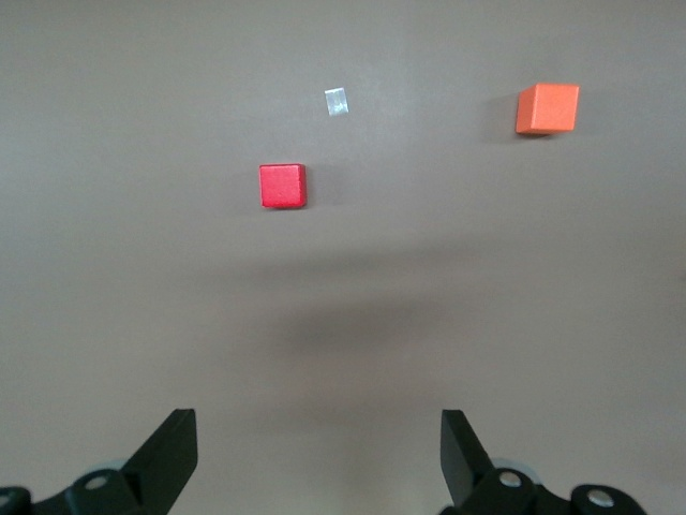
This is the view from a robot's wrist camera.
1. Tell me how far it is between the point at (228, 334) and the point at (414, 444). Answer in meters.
0.32 m
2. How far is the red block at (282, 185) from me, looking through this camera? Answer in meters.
0.49 m
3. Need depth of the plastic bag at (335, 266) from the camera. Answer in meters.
I can't see the plastic bag here.
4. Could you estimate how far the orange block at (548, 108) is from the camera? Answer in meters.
0.47 m
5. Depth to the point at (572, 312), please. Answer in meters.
0.57 m
